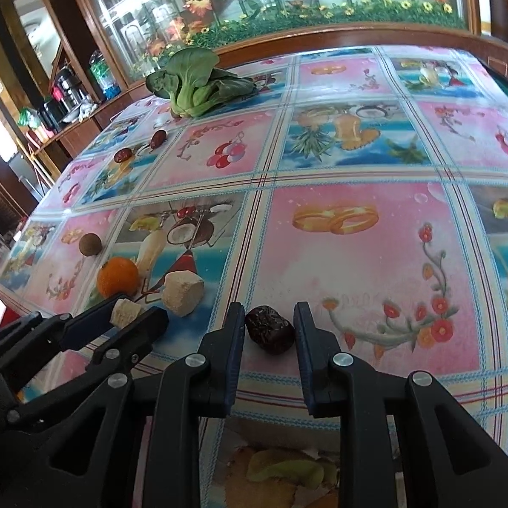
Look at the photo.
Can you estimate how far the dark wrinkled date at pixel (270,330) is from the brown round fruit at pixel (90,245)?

0.188 meters

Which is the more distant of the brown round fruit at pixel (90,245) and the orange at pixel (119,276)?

the brown round fruit

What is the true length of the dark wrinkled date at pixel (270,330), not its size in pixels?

0.026 meters

